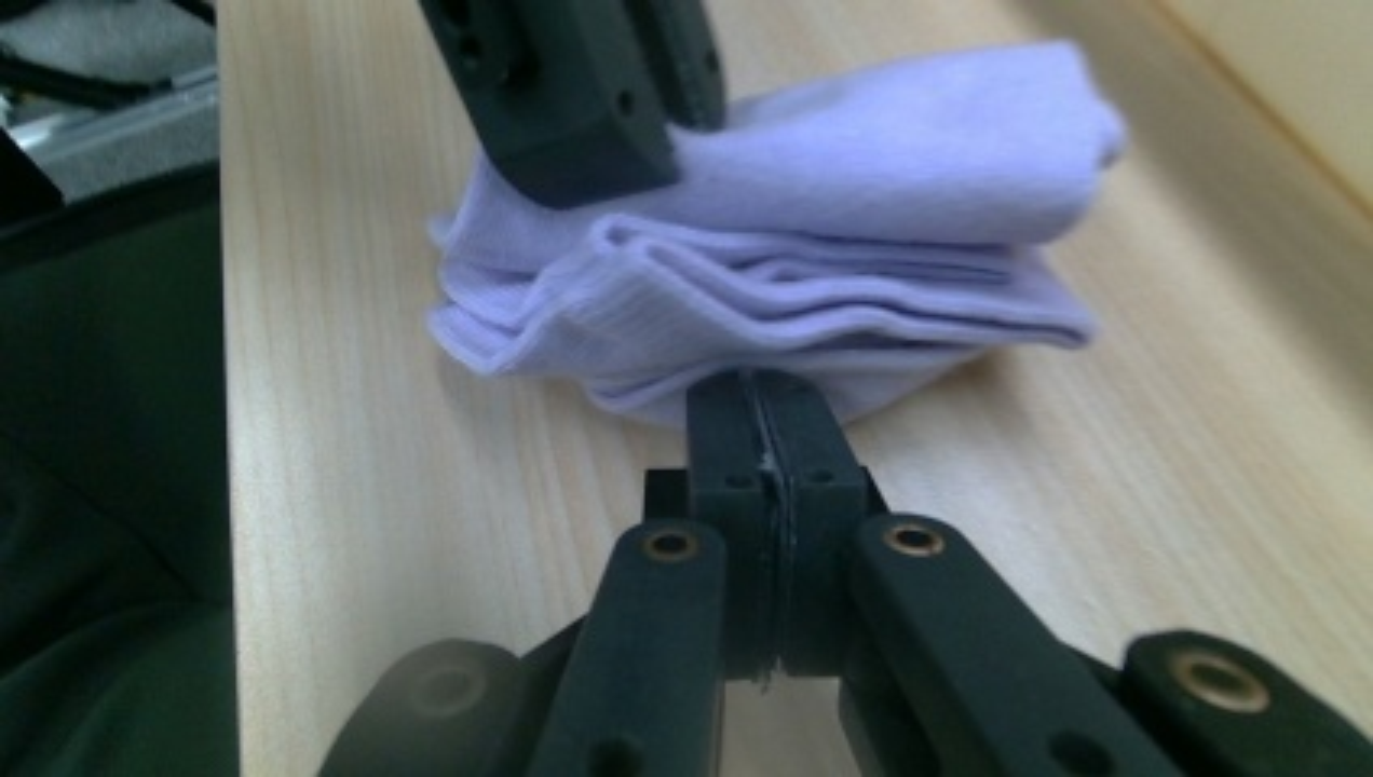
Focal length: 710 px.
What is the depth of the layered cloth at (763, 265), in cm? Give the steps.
Real size ≈ 8.8 cm
Edges: (439, 340), (1096, 189)
Size in pixels = √((1096 - 439)² + (340 - 189)²) = 674 px
Distance from the camera = focal length × real size / size in pixels = 710 × 8.8 / 674 = 9.3 cm
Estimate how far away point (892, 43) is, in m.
0.158
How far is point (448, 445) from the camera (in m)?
0.124
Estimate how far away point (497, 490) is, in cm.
11.9
